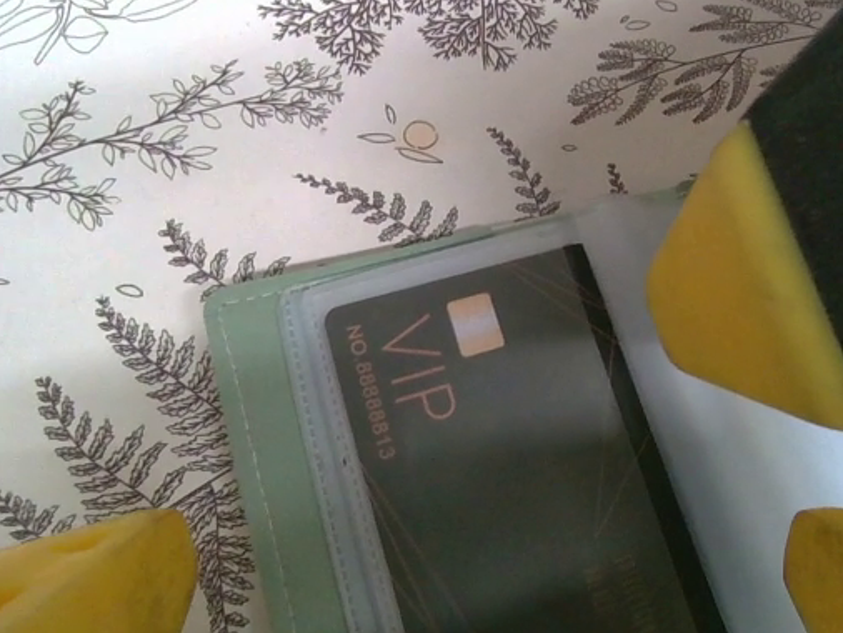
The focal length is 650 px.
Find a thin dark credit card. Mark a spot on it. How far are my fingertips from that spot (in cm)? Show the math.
Where the fingertips would meet: at (514, 535), depth ≈ 9.4 cm
Thin dark credit card: at (547, 570), depth ≈ 11.3 cm
Ahead = object depth − fingertip depth = 11.3 − 9.4 = 1.9 cm
Right of the fingertips ≈ 0.6 cm
Down from the fingertips ≈ 1.3 cm
Straight-line distance = √(ahead² + right² + down²) = √(1.9² + 0.6² + 1.3²) = 2.4 cm
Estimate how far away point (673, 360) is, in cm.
9.7
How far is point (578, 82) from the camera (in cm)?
15.3
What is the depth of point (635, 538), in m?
0.116
